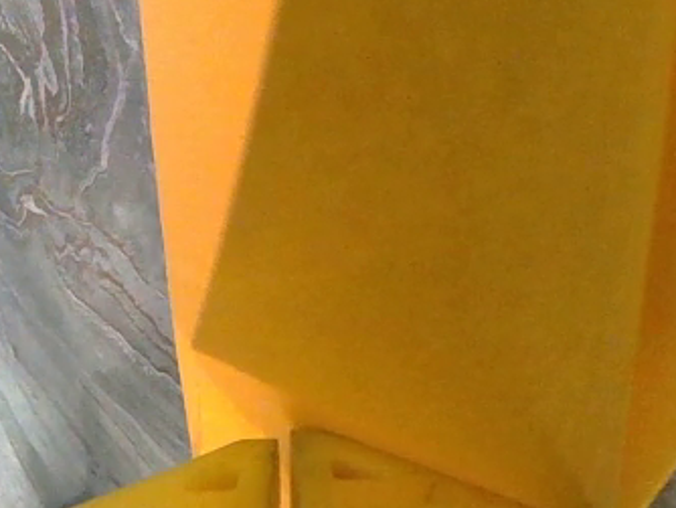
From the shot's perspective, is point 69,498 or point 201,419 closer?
point 201,419

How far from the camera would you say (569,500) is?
72 mm

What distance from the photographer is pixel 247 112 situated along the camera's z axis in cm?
8.4

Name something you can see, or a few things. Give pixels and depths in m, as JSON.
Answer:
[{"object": "paper", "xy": [500, 92], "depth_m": 0.061}]

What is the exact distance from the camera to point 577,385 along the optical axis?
0.218 feet

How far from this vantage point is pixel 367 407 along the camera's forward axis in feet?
0.27

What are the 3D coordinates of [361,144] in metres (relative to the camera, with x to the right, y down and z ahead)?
(0.002, -0.010, 0.071)

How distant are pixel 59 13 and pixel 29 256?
0.197ft

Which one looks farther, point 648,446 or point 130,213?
point 130,213

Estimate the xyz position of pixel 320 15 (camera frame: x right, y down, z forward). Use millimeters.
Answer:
(-2, -22, 70)

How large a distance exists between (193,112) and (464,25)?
4.4 cm

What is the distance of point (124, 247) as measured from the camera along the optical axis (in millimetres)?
126

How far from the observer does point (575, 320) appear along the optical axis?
6.4cm

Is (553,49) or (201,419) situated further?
(201,419)

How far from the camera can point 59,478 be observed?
0.611 feet

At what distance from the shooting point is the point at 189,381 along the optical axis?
117mm

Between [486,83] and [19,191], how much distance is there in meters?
0.12

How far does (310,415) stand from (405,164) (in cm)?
3.4
